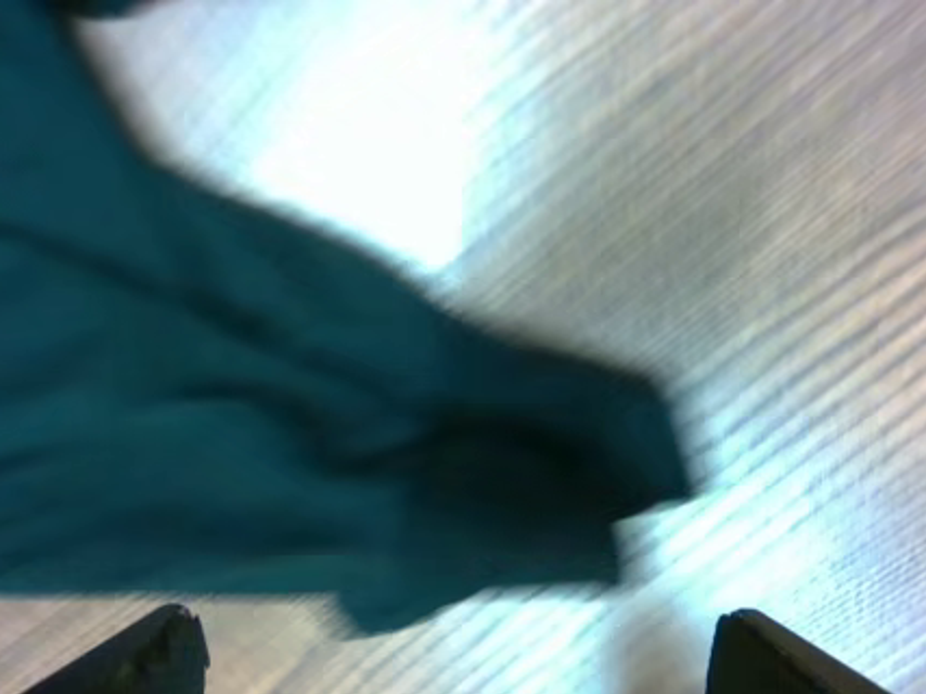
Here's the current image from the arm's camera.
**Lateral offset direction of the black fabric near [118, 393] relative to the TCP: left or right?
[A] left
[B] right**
A

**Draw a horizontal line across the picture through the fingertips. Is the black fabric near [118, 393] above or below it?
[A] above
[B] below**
A

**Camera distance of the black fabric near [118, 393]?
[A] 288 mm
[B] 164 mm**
A

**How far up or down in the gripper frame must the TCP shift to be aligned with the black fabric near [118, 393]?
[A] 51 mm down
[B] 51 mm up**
A

